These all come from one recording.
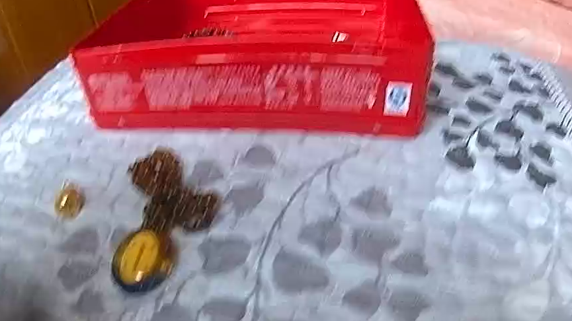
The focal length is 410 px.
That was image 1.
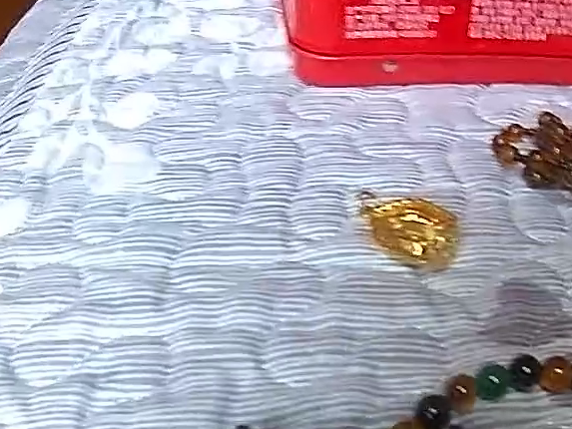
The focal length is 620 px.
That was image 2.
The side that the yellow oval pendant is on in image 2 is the right.
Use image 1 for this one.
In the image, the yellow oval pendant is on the left.
